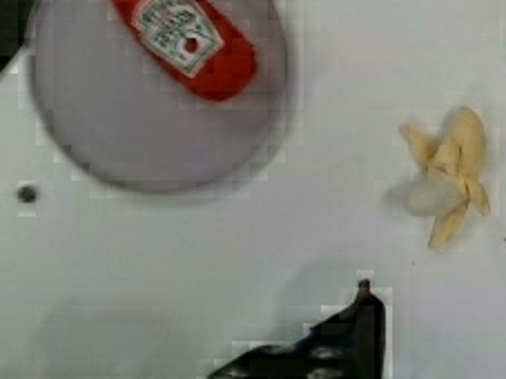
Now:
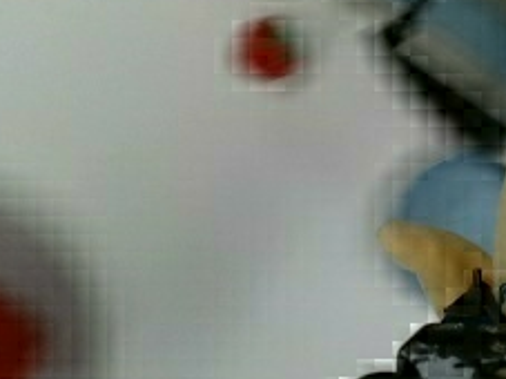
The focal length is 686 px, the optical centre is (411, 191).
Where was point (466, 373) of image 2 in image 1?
on the gripper
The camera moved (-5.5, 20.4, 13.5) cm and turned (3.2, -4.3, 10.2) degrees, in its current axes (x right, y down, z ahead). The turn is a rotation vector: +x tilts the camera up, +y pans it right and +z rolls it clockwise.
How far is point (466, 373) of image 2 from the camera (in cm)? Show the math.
In image 1: it moves with the camera, so can't triangulate
Estimated depth ≈ 11.3 cm
